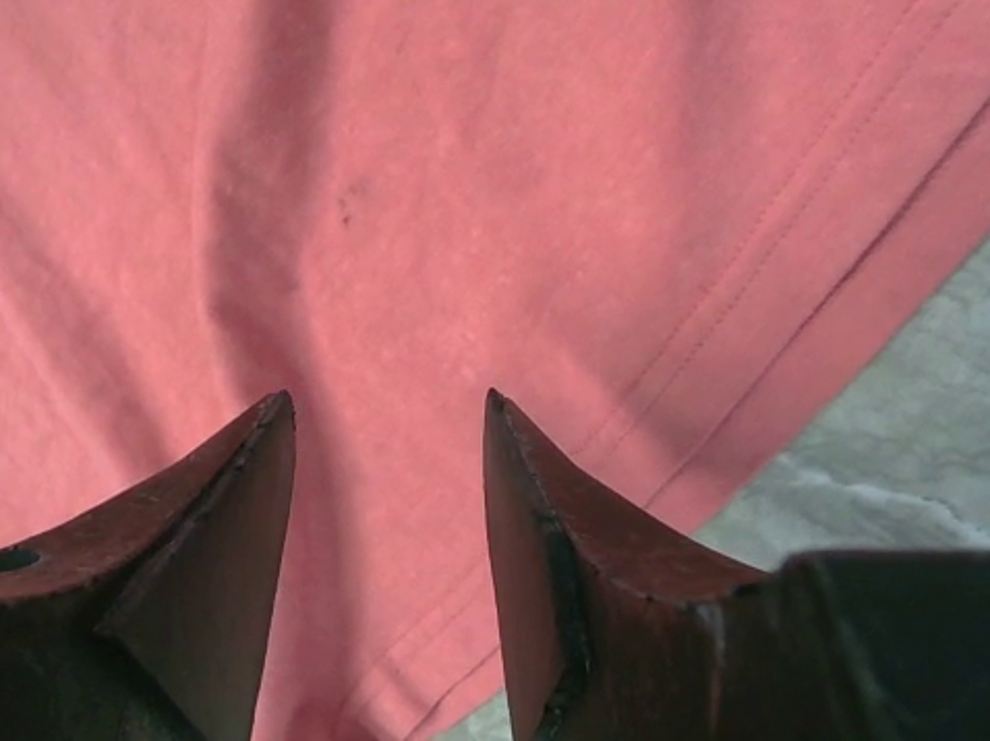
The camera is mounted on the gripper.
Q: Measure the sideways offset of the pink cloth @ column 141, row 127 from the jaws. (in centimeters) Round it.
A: left by 7 cm
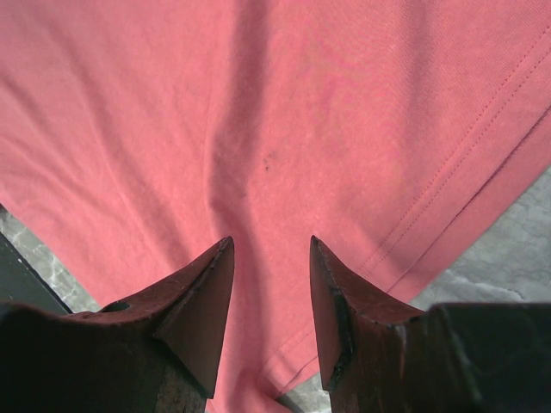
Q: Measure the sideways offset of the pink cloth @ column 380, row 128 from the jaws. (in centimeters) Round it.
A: right by 6 cm
